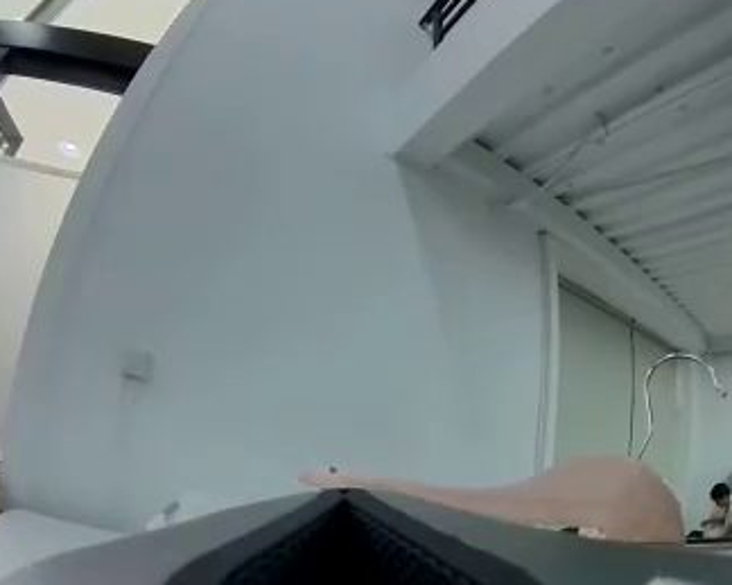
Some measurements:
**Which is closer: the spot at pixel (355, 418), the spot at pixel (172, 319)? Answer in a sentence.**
The spot at pixel (172, 319) is nearer.

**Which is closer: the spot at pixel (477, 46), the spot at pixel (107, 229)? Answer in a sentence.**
The spot at pixel (107, 229) is nearer.

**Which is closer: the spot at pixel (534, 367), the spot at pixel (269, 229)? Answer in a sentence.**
The spot at pixel (269, 229) is nearer.

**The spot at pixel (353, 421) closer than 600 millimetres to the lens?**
No

